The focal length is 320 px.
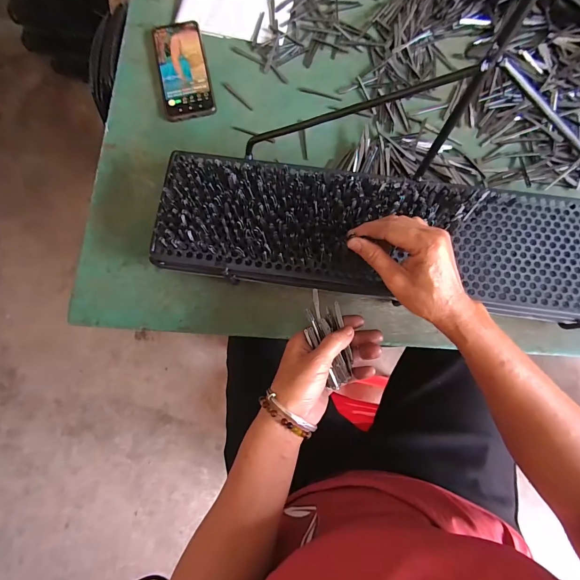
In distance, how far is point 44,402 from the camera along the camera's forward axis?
1.016 metres

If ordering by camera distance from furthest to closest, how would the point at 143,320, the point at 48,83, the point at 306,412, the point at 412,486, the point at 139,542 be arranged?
the point at 48,83
the point at 139,542
the point at 143,320
the point at 412,486
the point at 306,412

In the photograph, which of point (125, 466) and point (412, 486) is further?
point (125, 466)

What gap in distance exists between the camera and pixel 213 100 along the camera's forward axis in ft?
1.603

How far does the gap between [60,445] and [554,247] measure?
128.2cm

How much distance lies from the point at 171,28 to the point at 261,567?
0.717 m

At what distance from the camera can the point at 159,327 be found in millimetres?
425

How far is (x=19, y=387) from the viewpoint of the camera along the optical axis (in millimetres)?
1022

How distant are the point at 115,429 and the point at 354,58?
1.146 metres

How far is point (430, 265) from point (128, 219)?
39.9 centimetres

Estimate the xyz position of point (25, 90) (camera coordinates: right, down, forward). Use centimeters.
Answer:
(-94.0, -70.9, 114.5)

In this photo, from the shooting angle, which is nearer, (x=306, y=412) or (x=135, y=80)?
(x=306, y=412)

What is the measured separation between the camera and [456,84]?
1.576 feet

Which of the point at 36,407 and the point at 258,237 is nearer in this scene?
the point at 258,237

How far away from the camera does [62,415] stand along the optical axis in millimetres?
997

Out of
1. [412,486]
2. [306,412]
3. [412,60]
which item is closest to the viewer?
[306,412]

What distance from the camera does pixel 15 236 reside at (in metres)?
1.096

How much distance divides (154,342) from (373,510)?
2.894ft

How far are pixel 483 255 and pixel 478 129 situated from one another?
236 millimetres

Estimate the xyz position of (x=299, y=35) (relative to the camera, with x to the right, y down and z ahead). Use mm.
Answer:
(16, -413, 511)

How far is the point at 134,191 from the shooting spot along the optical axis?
0.458 meters

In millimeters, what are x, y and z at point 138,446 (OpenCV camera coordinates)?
(-465, 480, 979)

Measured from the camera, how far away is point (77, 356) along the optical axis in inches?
41.14
